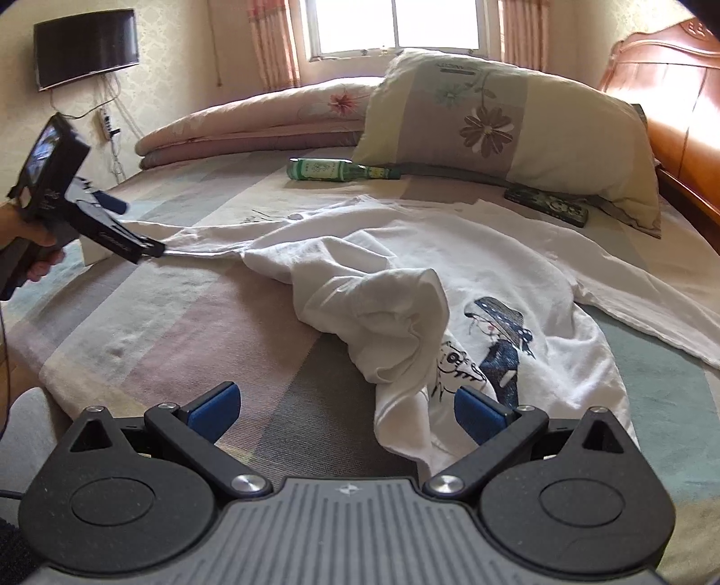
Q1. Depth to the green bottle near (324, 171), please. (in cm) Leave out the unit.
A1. 66.0

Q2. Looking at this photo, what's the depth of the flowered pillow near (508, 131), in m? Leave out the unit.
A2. 0.514

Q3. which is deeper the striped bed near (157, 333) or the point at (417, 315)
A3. striped bed near (157, 333)

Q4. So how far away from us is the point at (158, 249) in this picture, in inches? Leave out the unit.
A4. 12.3

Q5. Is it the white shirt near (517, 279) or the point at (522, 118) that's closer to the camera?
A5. white shirt near (517, 279)

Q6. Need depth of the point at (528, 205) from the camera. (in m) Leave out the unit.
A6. 0.510

